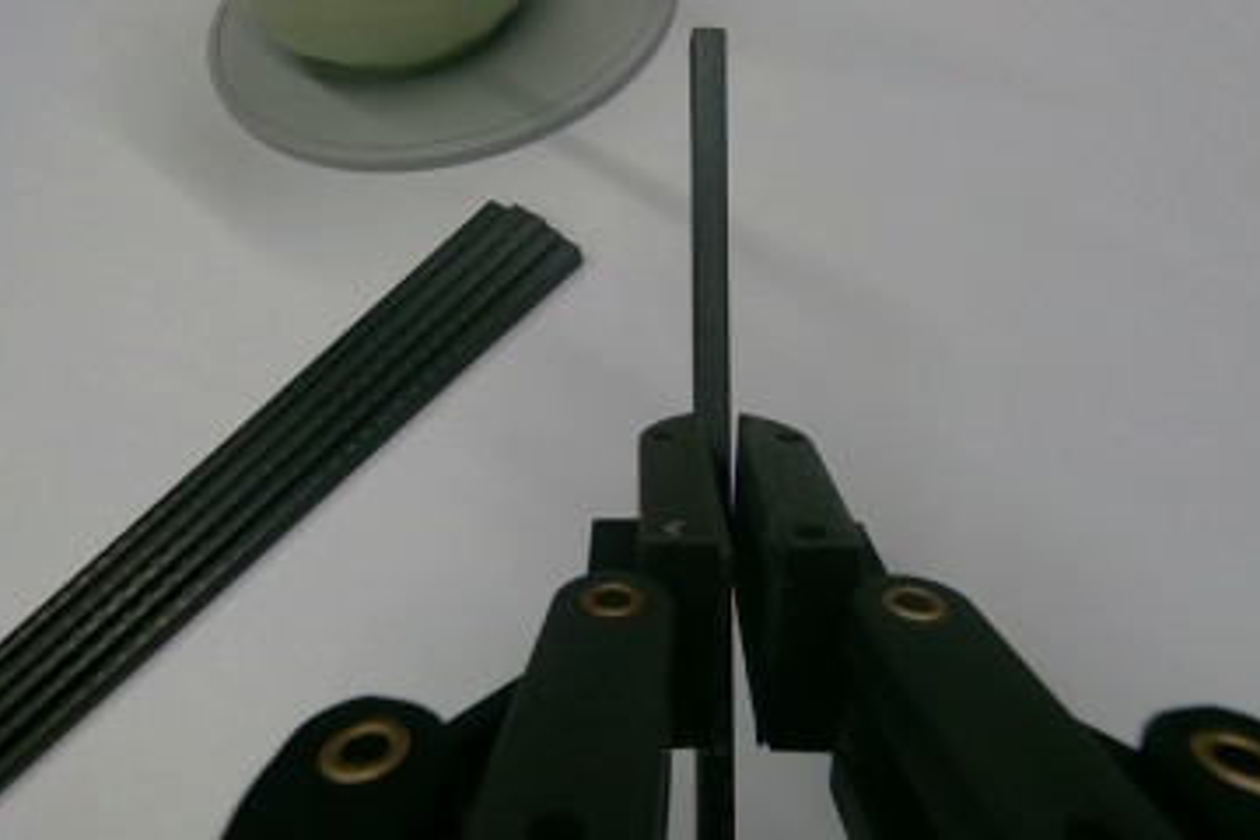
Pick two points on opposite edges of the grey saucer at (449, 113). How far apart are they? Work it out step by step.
Real span ≈ 13.4 cm
Opposite edges: (215, 85), (621, 85)
Apparent span = 621 - 215 = 406 px
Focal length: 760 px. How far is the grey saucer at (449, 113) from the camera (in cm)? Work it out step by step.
Depth = focal length × real span / apparent span = 760 × 13.4 / 406 = 25.1 cm
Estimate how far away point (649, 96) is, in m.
0.233
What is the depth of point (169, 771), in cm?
15.1
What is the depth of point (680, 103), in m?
0.230
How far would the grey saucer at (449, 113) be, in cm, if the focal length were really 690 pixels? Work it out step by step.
Depth = focal length × real span / apparent span = 690 × 13.4 / 406 = 22.8 cm
